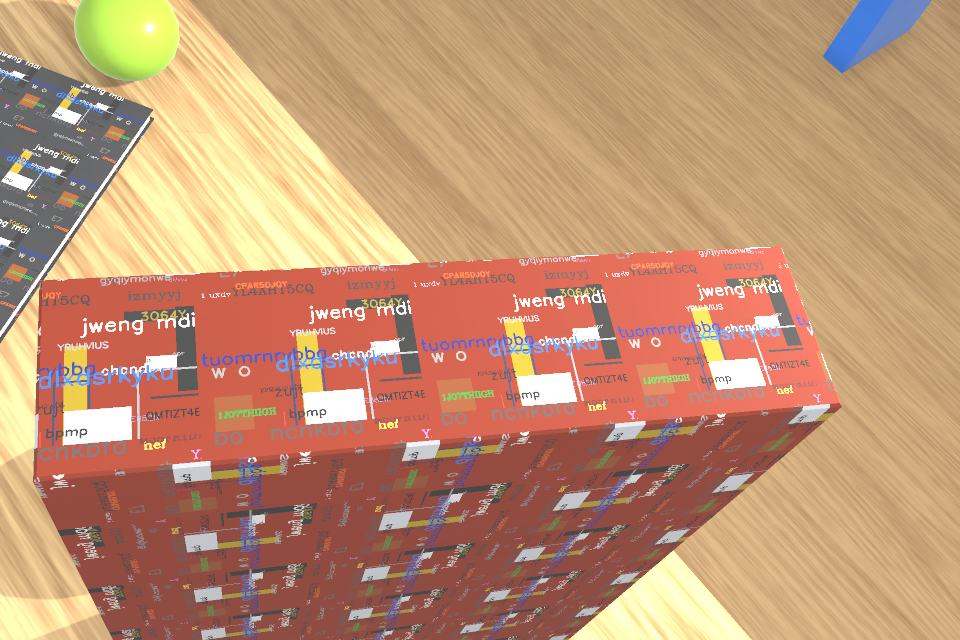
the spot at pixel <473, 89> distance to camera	77.0 inches
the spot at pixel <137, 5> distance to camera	23.2 inches
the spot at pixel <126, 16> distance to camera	23.0 inches
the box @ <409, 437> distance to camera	9.3 inches
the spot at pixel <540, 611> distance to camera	16.7 inches
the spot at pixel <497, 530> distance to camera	12.1 inches
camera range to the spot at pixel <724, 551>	61.9 inches
